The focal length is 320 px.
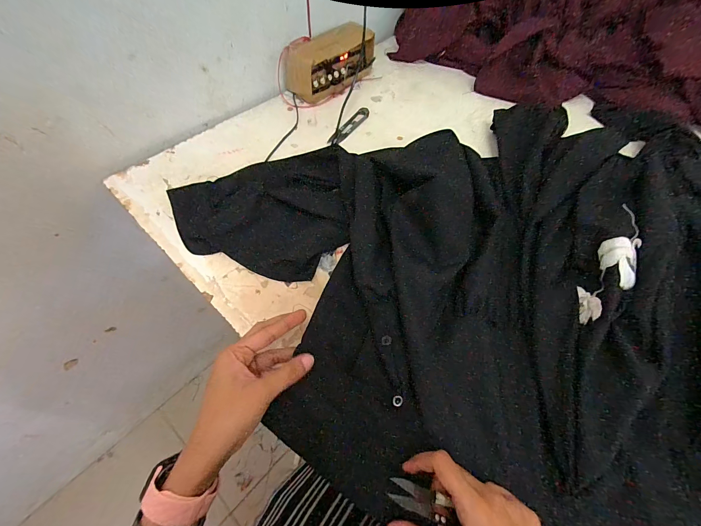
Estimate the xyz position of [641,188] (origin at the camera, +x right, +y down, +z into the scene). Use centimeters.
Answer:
(39.6, -10.1, 43.0)

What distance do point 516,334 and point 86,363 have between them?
0.841 m

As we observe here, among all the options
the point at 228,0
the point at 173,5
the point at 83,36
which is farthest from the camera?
the point at 228,0

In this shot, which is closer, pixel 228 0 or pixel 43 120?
pixel 43 120

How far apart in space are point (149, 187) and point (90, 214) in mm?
152

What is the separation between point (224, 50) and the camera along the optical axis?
51.5cm

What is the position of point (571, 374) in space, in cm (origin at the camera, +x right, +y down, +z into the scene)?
(22.7, 11.5, 32.3)

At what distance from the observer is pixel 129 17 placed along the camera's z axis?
0.410 metres

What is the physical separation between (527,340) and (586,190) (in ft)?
0.805

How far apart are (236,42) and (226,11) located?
1.64 inches

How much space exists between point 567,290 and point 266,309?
1.177 feet

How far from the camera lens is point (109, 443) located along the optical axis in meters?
0.943

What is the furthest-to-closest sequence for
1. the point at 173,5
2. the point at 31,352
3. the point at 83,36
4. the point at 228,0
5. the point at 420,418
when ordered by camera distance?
the point at 31,352, the point at 228,0, the point at 173,5, the point at 83,36, the point at 420,418

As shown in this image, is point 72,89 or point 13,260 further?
point 13,260

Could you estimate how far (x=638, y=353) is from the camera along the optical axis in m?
0.330

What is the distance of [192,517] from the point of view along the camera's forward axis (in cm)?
25.9

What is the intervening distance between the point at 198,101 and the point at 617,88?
2.559ft

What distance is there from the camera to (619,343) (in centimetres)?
33.0

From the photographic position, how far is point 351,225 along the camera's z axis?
422 mm

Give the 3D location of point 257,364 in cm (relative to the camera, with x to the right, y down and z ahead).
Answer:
(-9.8, 10.6, 33.1)

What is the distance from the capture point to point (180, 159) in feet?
1.707

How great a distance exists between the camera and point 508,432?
31.9 centimetres

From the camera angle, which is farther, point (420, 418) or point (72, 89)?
point (72, 89)
